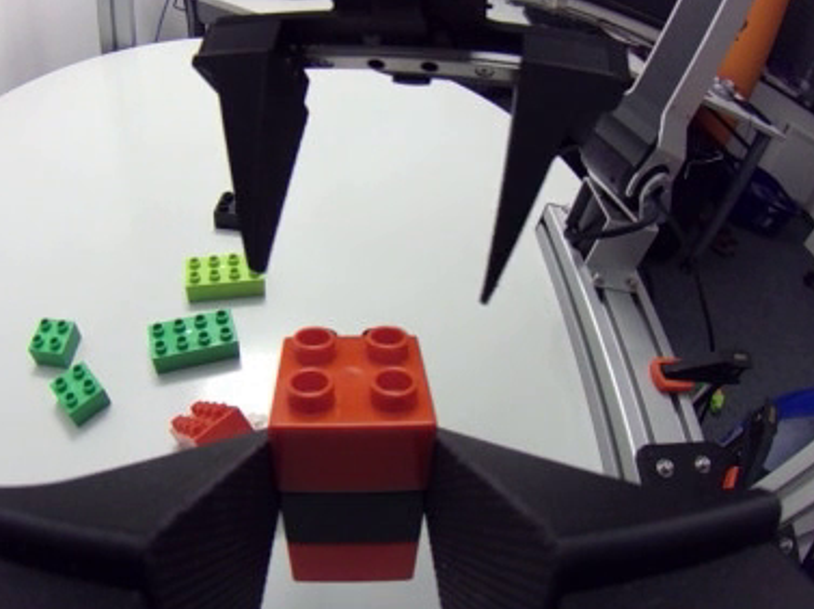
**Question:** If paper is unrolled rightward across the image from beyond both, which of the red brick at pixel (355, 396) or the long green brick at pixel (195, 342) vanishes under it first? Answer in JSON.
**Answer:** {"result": "the long green brick"}

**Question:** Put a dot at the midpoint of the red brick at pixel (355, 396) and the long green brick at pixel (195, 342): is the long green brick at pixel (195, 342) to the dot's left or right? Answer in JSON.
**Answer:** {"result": "left"}

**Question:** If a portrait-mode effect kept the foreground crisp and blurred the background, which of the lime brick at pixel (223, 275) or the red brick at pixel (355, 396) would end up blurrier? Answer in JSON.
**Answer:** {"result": "the lime brick"}

